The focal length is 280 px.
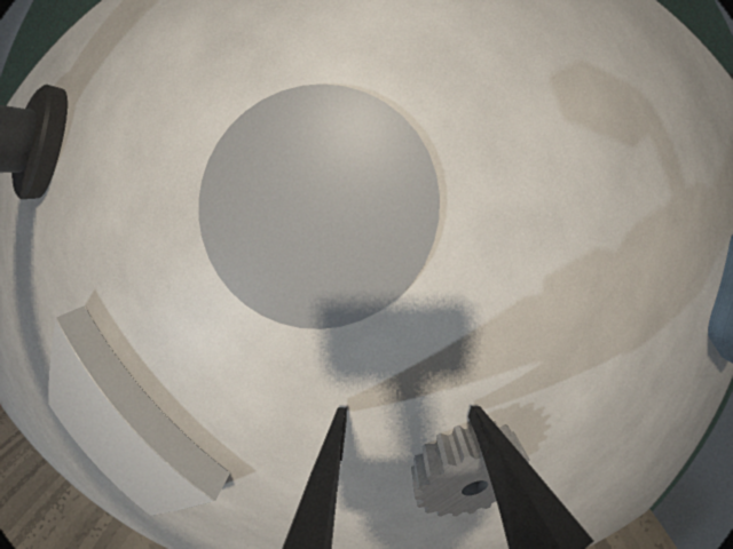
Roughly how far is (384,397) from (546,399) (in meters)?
0.087

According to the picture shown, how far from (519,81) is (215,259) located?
14.5cm

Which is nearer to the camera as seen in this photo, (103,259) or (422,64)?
(422,64)

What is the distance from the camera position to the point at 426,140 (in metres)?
0.091

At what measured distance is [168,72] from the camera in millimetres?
85

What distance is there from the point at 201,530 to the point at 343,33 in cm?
41.8

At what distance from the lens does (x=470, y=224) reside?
9.7 centimetres

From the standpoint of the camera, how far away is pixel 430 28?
0.262ft

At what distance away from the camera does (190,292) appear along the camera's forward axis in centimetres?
10.7

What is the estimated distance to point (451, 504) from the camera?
0.345 ft

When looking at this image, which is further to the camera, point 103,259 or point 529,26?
point 103,259

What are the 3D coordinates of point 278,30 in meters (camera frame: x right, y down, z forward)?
(-0.037, -0.104, 0.081)

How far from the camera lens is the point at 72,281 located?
0.110m

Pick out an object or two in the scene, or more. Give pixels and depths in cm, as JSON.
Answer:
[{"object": "gear", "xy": [455, 474], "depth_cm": 9.9}, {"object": "box", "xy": [124, 423], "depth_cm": 9.8}, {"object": "coaster", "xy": [318, 206], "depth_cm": 9.4}]

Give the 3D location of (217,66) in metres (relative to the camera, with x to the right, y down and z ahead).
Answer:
(-0.066, -0.091, 0.085)

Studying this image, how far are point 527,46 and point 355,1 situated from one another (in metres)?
0.078

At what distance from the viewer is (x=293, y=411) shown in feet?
0.386
